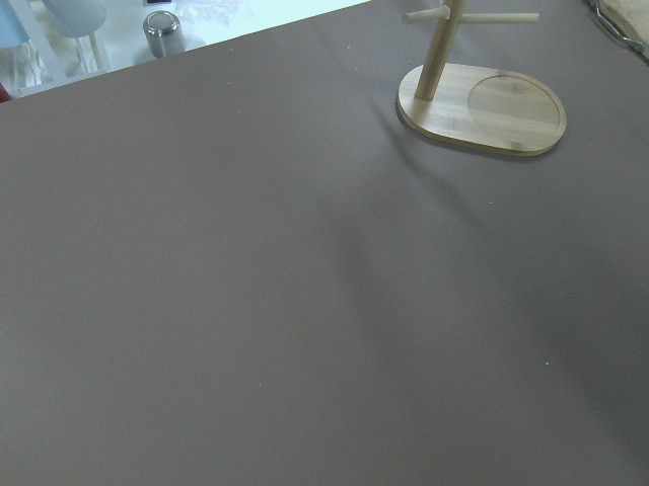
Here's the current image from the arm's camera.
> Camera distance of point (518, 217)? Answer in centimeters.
Approximately 54.5cm.
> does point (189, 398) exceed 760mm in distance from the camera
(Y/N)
N
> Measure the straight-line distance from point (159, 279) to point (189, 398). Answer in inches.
That's roughly 4.9in.
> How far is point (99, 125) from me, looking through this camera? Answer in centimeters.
Close to 57.2cm.
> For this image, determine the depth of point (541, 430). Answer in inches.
The depth is 17.3in.
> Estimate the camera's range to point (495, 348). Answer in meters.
It's 0.472m away.
